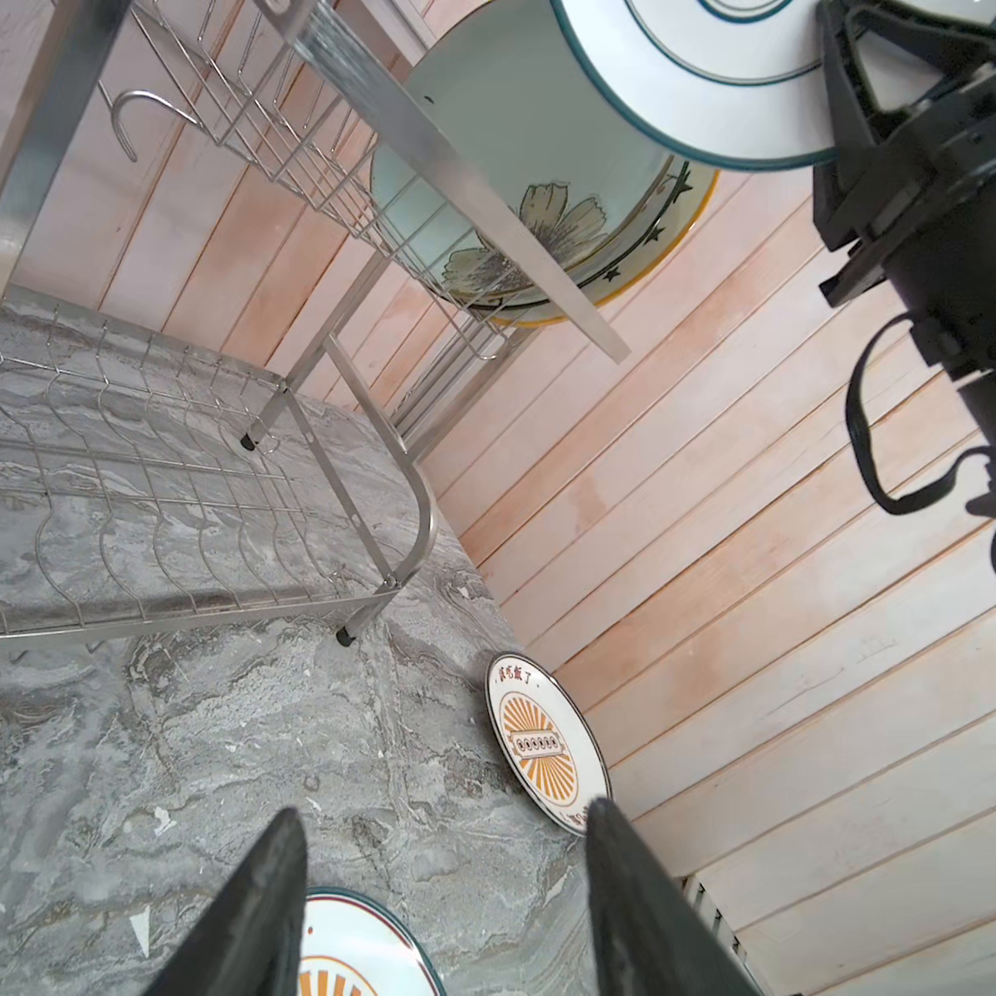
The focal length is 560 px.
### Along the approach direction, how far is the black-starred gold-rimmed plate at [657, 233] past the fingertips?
30.1 cm

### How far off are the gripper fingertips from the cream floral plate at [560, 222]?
29.3 cm

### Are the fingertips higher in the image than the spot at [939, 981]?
Yes

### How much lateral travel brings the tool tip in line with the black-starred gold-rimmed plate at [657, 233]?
12.4 cm right

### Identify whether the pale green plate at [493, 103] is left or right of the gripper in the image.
Right

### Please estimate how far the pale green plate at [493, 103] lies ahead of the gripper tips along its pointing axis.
31.3 cm

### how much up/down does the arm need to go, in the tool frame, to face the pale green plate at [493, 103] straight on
13.7 cm up

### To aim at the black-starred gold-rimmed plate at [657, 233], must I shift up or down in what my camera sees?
Up

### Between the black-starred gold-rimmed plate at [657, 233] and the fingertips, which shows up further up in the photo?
The black-starred gold-rimmed plate at [657, 233]

